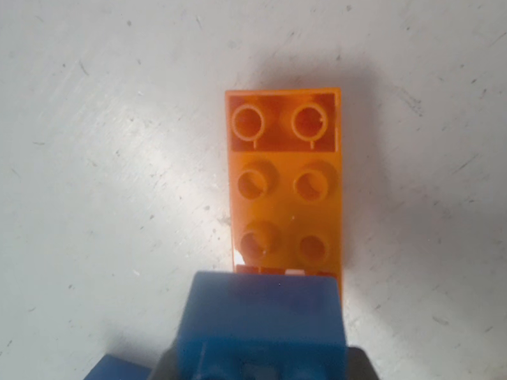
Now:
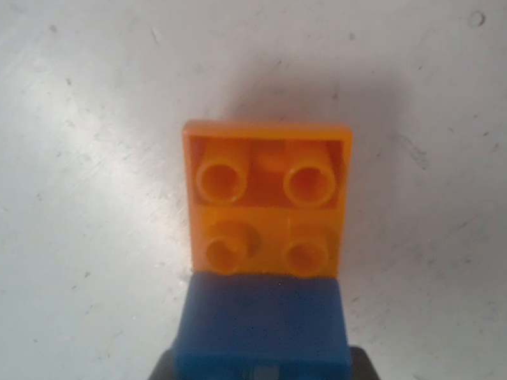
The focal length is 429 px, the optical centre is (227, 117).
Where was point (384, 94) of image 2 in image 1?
[380, 53]
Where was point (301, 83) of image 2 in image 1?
[311, 49]
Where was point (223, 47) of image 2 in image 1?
[249, 25]
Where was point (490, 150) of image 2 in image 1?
[481, 95]
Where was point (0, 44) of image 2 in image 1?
[92, 37]
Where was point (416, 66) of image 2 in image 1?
[406, 27]
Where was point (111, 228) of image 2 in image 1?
[169, 176]
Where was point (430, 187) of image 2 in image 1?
[430, 131]
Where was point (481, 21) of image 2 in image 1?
out of view
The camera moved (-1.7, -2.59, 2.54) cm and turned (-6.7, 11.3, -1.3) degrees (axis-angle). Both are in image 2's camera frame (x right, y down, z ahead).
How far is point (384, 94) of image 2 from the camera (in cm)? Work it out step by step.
Match in image 1: (380, 53)
Lens distortion: small
Without the rotation = (380, 53) rotated by (6.7, -11.3, 1.3) degrees = (294, 7)
Disparity in x = 294 - 384 = -90 px
Pixels from centre = 294 - 227 = 67 px
Depth = (focal length * move right - pixels from centre * move ahead) / disparity = (429 * (-1.7) - 67 * 2.54) / (-90) = (-729.3 - 170.18) / (-90) = -899.48 / (-90) = 10.0 cm
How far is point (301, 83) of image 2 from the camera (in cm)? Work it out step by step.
Match in image 1: (311, 49)
Lens distortion: small
Without the rotation = (311, 49) rotated by (6.7, -11.3, 1.3) degrees = (228, -1)
Disparity in y = -1 - 83 = -84 px
Pixels from centre = -1 - 117 = -118 px
Depth = (focal length * move down - pixels from centre * move ahead) / disparity = (429 * (-2.59) - (-118) * 2.54) / (-84) = (-1111.11 - (-299.72)) / (-84) = -811.39 / (-84) = 9.7 cm
